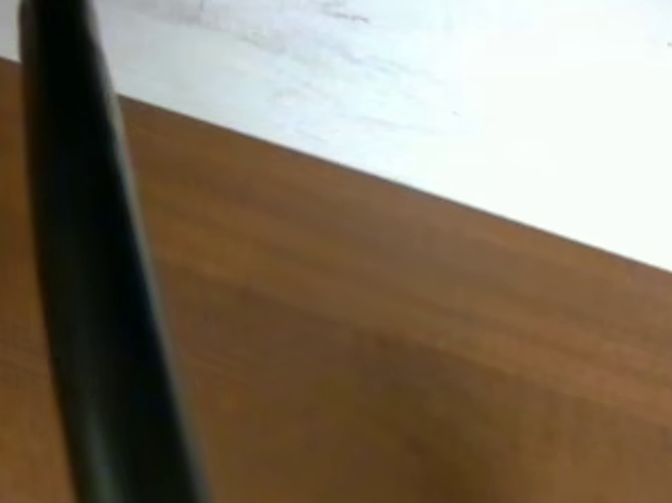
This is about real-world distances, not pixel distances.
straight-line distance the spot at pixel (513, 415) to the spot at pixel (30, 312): 40cm
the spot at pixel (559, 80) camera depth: 55cm
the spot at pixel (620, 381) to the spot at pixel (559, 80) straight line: 26cm
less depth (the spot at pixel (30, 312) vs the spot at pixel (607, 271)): the spot at pixel (30, 312)
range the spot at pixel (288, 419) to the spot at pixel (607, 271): 32cm
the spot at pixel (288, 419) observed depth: 58cm
